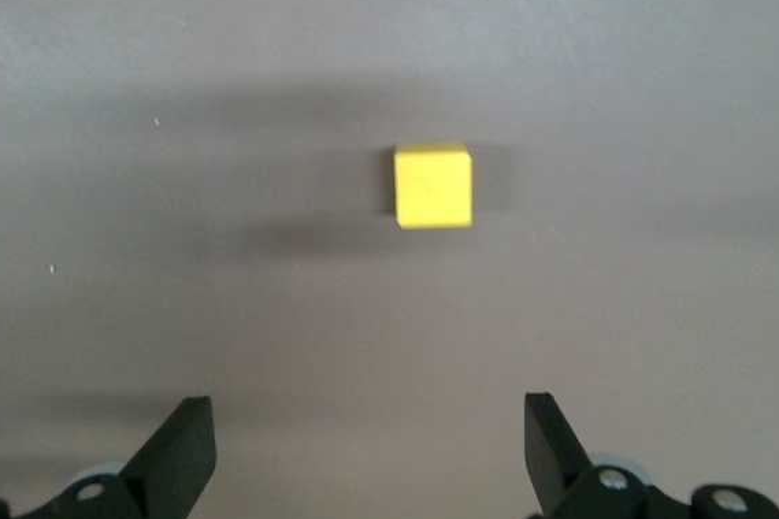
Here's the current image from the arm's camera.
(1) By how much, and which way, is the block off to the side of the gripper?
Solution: With respect to the gripper tips, the lateral displacement of the block is 3.2 cm to the right.
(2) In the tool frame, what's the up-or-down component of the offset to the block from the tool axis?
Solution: In the wrist view, the vertical jog that puts the tool tip in line with the block is 5.3 cm up.
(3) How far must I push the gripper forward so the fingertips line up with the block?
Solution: The axial distance from the jaws to the block is 20.2 cm.
